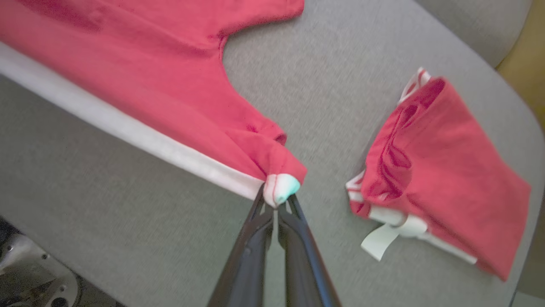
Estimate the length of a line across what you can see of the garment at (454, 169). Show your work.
Actual size ≈ 12.4 cm
Edges: (423, 239), (476, 121)
Size in the image = sqrt((476 - 423)^2 + (239 - 121)^2) = 129 px
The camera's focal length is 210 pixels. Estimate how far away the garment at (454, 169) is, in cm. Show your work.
Distance = focal length * actual size / size in the image = 210 * 12.4 / 129 = 20.2 cm
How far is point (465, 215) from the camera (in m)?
0.193
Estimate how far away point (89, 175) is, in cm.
17.3
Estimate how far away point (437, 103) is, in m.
0.172
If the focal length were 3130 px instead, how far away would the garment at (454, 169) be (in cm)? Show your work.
Distance = focal length * actual size / size in the image = 3130 * 12.4 / 129 = 300.9 cm
